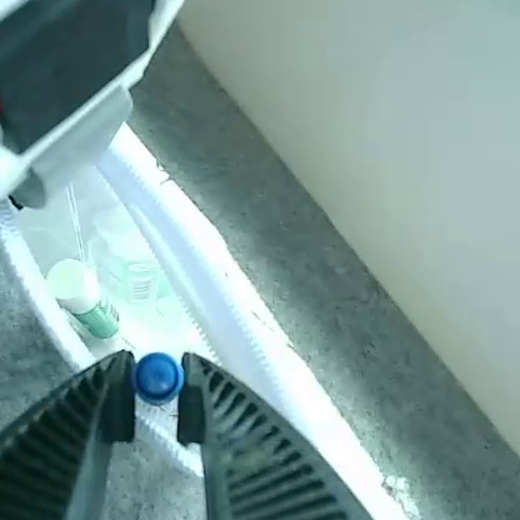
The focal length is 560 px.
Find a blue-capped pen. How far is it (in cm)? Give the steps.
Position in the image: (159, 375)
Edges: (159, 351), (159, 405)
Size in pixels = 405 - 351 = 54 px
Physical size ~ 1.2 cm
Depth = focal length * physical size / size in pixels = 560 * 1.2 / 54 = 12.4 cm
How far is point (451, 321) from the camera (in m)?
0.442
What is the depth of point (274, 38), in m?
0.523
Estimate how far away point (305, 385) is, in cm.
37.7
